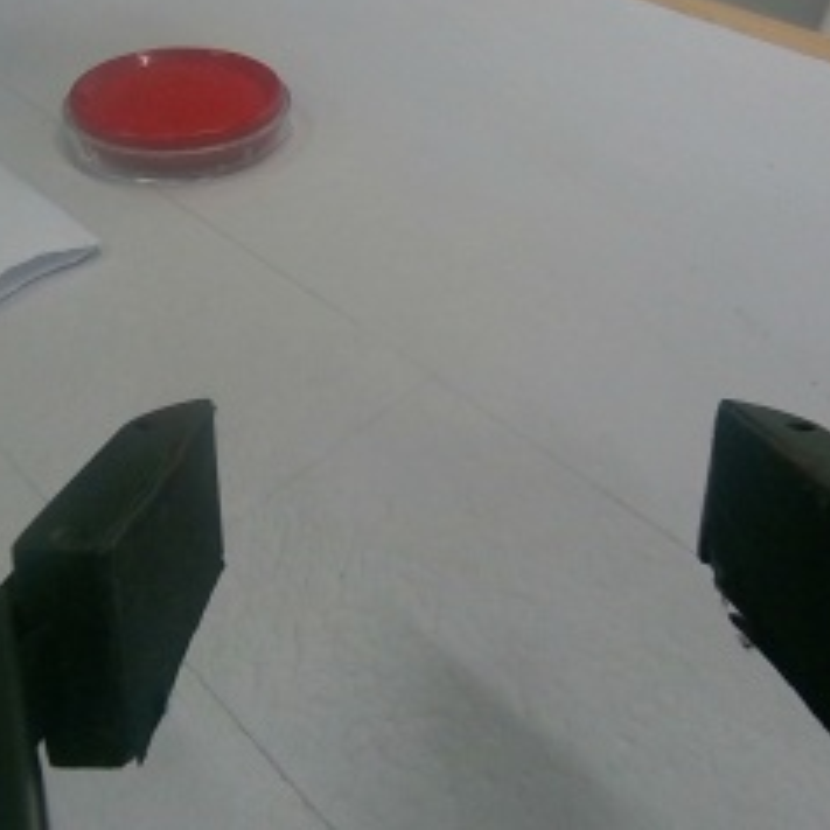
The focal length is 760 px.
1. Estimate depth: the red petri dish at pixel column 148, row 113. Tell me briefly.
The camera is 264 mm from the red petri dish at pixel column 148, row 113.
